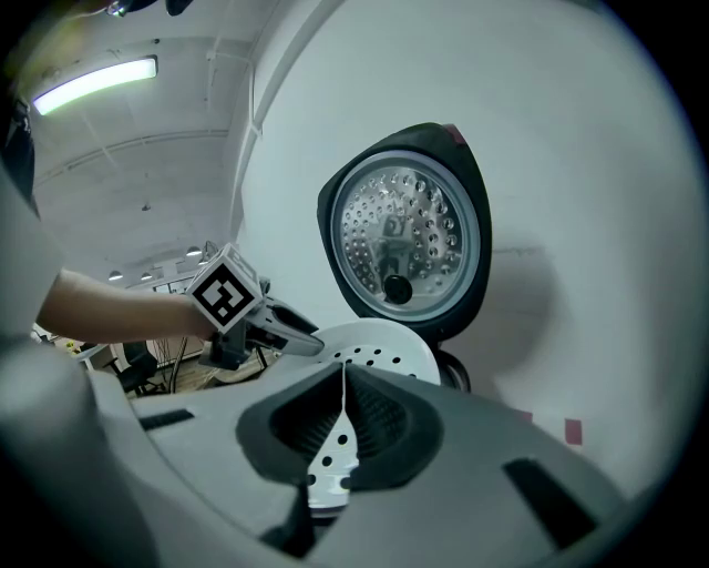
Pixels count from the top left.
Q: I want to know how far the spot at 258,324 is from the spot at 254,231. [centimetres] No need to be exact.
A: about 148 centimetres
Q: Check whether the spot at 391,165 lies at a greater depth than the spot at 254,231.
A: nope
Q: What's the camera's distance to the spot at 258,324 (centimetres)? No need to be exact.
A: about 18 centimetres
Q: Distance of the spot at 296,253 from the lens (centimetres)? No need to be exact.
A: about 76 centimetres
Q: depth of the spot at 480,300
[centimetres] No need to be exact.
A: about 15 centimetres
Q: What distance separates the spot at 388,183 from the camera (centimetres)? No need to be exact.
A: about 19 centimetres
